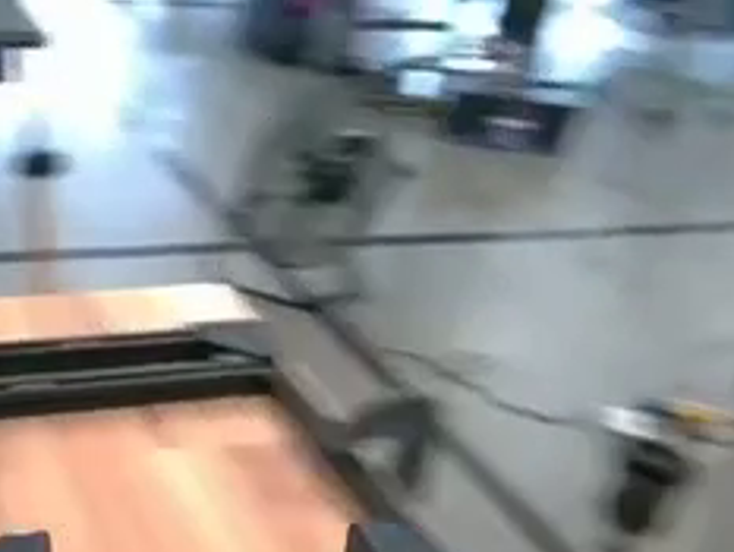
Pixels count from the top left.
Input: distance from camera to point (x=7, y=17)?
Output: ~113.6 centimeters
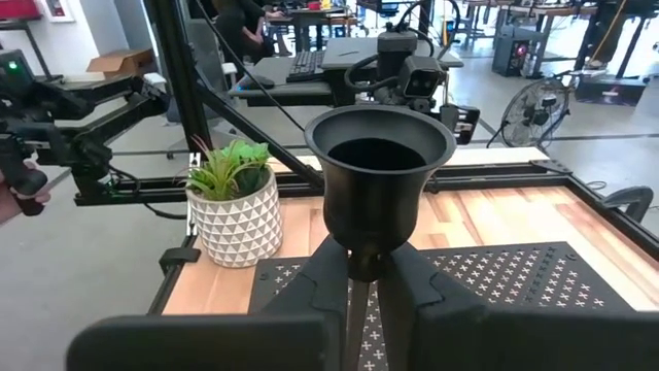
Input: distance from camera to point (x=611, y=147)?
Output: ~267.8 centimeters
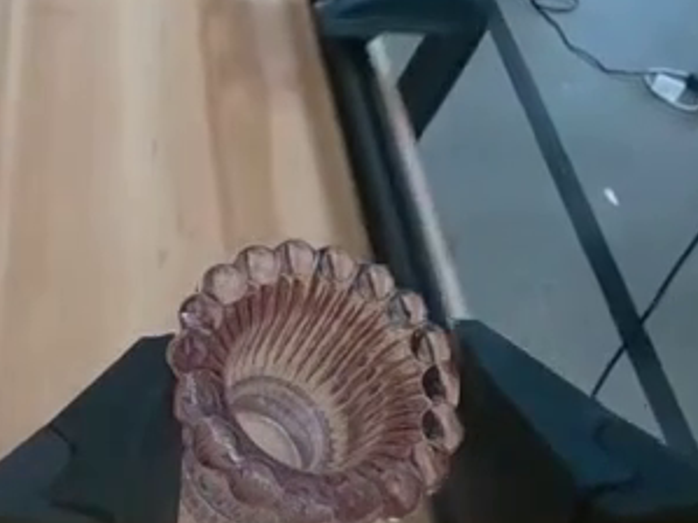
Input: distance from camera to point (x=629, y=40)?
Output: ~230.7 centimeters
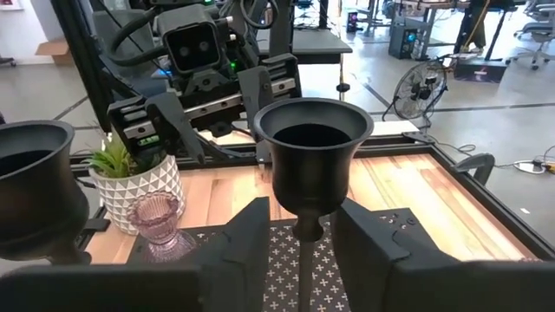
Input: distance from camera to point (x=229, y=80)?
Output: ~27.3 centimeters
